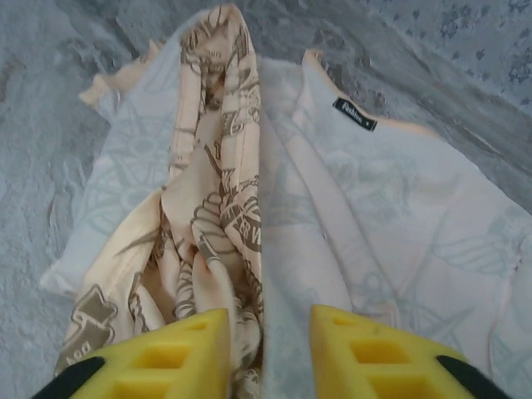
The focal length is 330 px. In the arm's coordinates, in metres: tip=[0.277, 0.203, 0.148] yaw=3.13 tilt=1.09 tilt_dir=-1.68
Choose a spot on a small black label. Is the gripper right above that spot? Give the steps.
Small black label: pixel (341, 104)
Going straight down, the gripper lands at: (232, 384)
Offset right in the image ≈ 0.100 m
Offset up in the image ≈ 0.261 m
Image right, in the arm's axes = (cos(yaw), sin(yaw)) = (cos(3.13), sin(3.13)) = (-1.000, 0.012)
Image up, in the arm's axes = (-sin(yaw), cos(yaw)) = (-0.012, -1.000)
Move = offset right * image right + offset up * image up = 0.100 * (-1.000, 0.012) + 0.261 * (-0.012, -1.000) = (-0.103, -0.260) m
Target = tip + move = (0.277, 0.203) + (-0.103, -0.260) = (0.174, -0.057) m
Distance to move = sqrt((-0.103)^2 + (-0.260)^2) = 0.280 m
Lined up (within 0.02 m)? 0.280 >= 0.02, so no
